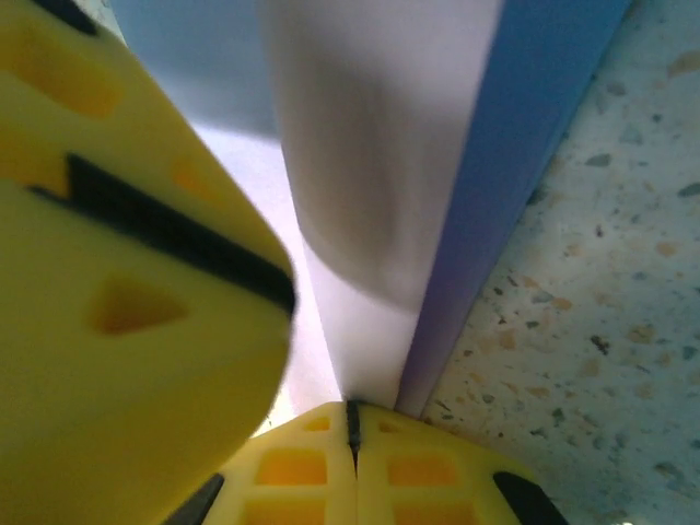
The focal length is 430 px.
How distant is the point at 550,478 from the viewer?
0.070 meters

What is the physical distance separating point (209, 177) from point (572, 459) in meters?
0.067

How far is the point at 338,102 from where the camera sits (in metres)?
0.068

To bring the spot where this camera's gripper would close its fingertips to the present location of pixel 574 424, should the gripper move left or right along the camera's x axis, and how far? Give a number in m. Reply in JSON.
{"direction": "right", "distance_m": 0.033}

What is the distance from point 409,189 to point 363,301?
0.94 inches

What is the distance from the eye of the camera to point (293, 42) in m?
0.068

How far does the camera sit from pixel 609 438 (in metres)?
0.062

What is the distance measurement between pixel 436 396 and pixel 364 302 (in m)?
0.022

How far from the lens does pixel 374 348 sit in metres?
0.083

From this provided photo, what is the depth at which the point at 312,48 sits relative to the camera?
2.62 inches

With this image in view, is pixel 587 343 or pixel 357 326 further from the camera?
pixel 357 326

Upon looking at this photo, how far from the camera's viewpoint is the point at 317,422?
0.080 m

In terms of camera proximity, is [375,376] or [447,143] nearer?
[447,143]

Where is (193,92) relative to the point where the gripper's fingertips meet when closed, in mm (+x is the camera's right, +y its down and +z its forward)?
(-36, -73, 0)

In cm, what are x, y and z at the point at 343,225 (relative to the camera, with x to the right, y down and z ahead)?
(-0.1, -0.7, 7.7)

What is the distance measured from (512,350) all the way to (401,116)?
0.130ft

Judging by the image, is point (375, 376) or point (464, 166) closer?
point (464, 166)

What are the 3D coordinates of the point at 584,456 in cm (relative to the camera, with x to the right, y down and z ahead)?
(3.6, 2.9, 6.6)

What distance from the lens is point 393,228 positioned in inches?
2.80

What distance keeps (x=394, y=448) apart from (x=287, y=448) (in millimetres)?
18

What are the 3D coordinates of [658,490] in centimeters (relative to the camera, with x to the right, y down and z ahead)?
(4.4, 3.2, 6.1)

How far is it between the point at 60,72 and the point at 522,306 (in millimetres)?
63

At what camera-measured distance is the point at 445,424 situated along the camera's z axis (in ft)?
0.262

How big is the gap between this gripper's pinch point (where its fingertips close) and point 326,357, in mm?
16
